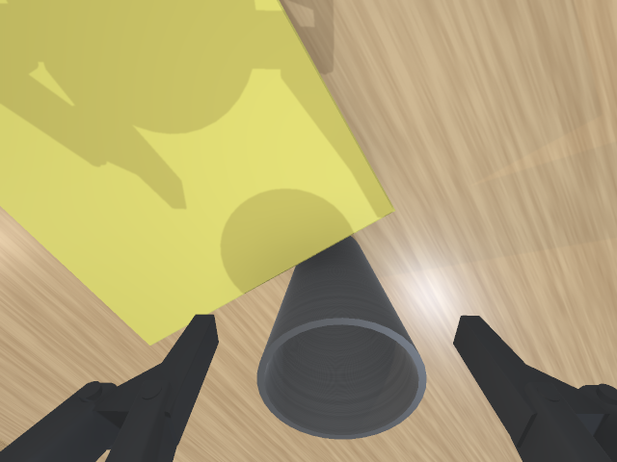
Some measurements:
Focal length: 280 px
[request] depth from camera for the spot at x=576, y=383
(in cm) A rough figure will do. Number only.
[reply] 25
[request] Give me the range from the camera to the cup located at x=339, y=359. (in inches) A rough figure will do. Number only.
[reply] 6
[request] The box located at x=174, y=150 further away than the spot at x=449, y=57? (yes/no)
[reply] no
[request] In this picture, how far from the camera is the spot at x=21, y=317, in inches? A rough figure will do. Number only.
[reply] 10
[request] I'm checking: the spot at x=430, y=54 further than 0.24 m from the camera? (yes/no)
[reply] no
